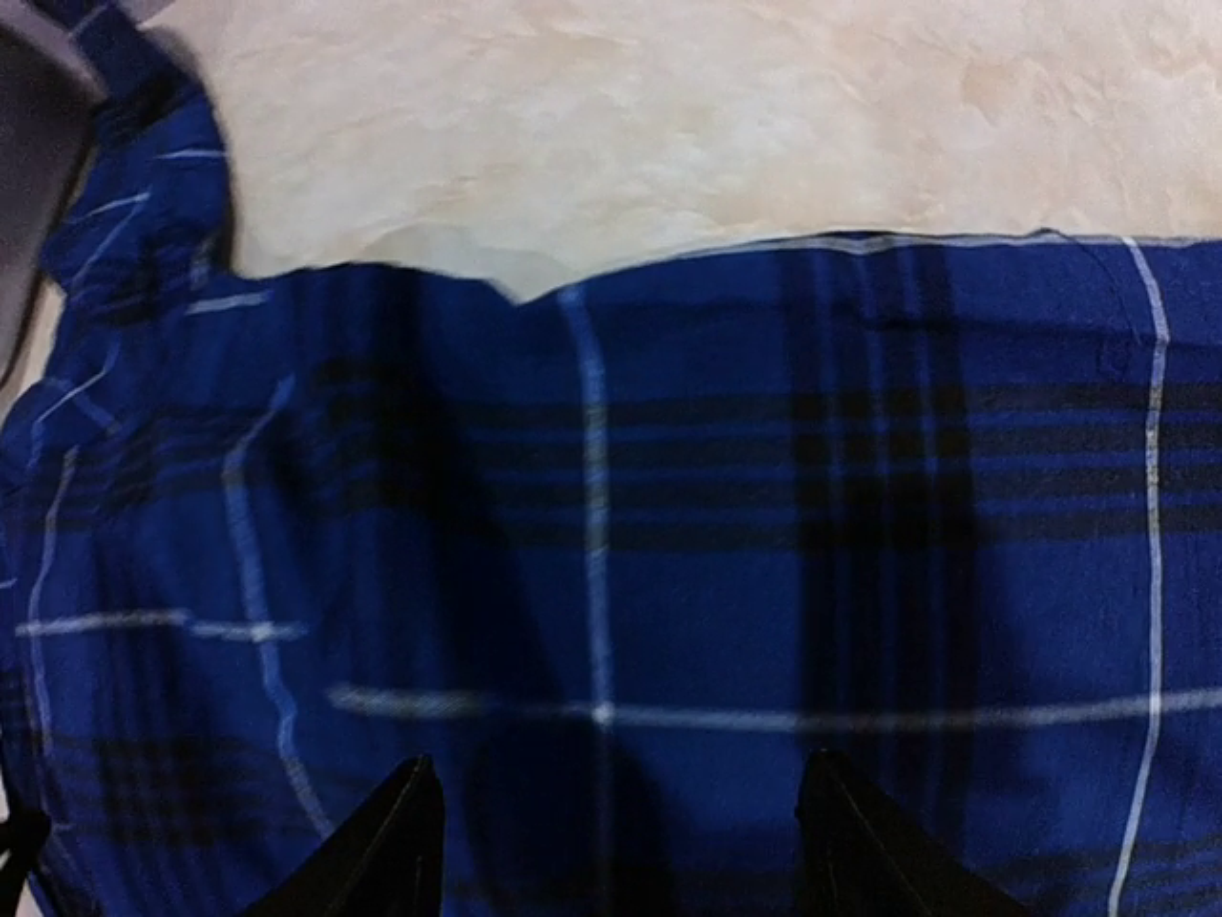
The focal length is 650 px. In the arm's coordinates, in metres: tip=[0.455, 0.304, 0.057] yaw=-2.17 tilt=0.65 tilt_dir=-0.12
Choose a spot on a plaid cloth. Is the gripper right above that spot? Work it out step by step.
Plaid cloth: at (621, 543)
Spot straight below the gripper: (685, 722)
Gap right in the picture ≈ -0.013 m
Gap up in the picture ≈ 0.039 m
Picture right, in the arm's axes = (cos(yaw), sin(yaw)) = (cos(-2.17), sin(-2.17)) = (-0.564, -0.826)
Picture up, in the arm's axes = (-sin(yaw), cos(yaw)) = (0.826, -0.564)
Move = gap right * picture right + gap up * picture up = -0.013 * (-0.564, -0.826) + 0.039 * (0.826, -0.564) = (0.040, -0.011) m
Goal = tip + move = (0.455, 0.304) + (0.040, -0.011) = (0.495, 0.293) m
Length of the move = sqrt(0.040^2 + (-0.011)^2) = 0.041 m
Lined up (within 0.02 m)? 0.041 >= 0.02, so no
